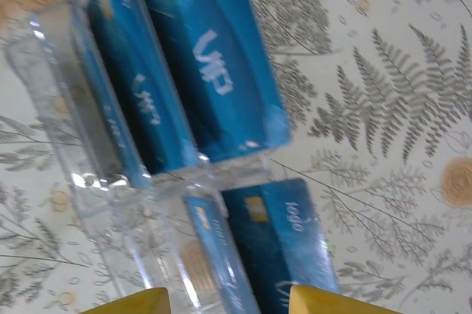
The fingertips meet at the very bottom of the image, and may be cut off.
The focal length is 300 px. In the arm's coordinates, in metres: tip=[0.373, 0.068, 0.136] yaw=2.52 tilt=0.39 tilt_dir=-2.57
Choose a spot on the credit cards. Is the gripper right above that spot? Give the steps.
Credit cards: at (209, 77)
Where the gripper would land: (214, 258)
Gap right in the picture ≈ -0.002 m
Gap up in the picture ≈ 0.075 m
Picture right, in the arm's axes = (cos(yaw), sin(yaw)) = (cos(2.52), sin(2.52)) = (-0.813, 0.582)
Picture up, in the arm's axes = (-sin(yaw), cos(yaw)) = (-0.582, -0.813)
Move = gap right * picture right + gap up * picture up = -0.002 * (-0.813, 0.582) + 0.075 * (-0.582, -0.813) = (-0.042, -0.062) m
New position = tip + move = (0.373, 0.068) + (-0.042, -0.062) = (0.331, 0.006) m
Length of the move = sqrt((-0.042)^2 + (-0.062)^2) = 0.075 m
Lined up (within 0.02 m)? 0.075 >= 0.02, so no
